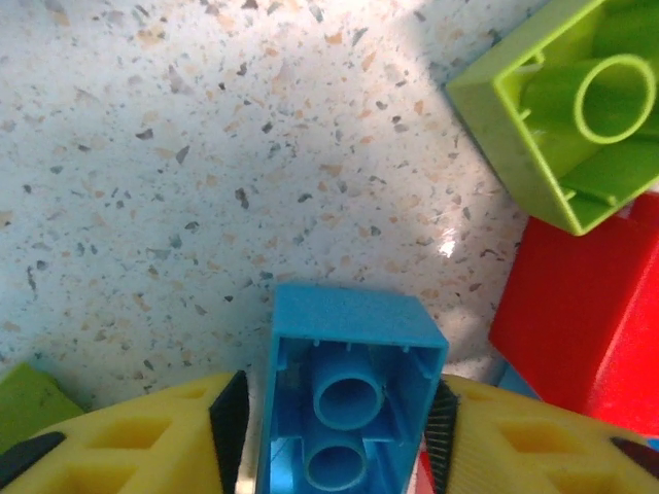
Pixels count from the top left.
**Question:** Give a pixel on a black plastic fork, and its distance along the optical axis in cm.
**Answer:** I can't answer that: there isn't a black plastic fork in the photo.

**Question:** Locate a light-blue brick and estimate the distance from the camera (cm).
**Answer:** (350,360), 7.6cm

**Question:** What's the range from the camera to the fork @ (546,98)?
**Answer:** This image doesn't seem to have a fork in it.

**Question:** Quick one: depth of point (438,149)?
**Answer:** 8.3cm

